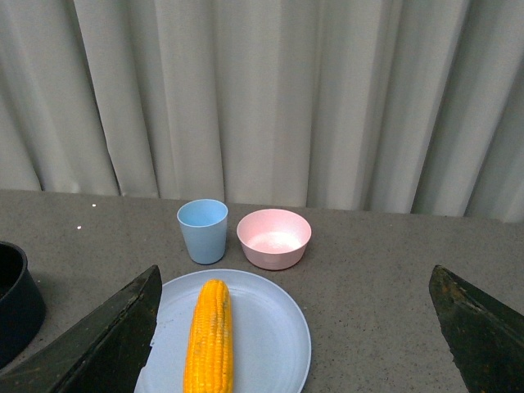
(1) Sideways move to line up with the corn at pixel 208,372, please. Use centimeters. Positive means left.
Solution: +5.8
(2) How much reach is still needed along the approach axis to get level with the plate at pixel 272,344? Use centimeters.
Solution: 17.2
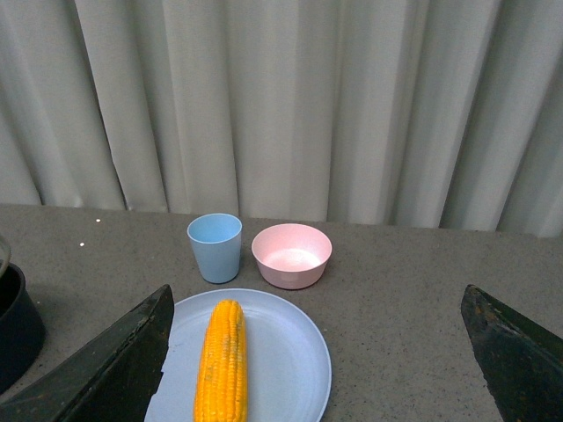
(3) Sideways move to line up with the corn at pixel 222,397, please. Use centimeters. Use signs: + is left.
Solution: +6.0
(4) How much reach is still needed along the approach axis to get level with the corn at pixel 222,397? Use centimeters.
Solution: 10.5
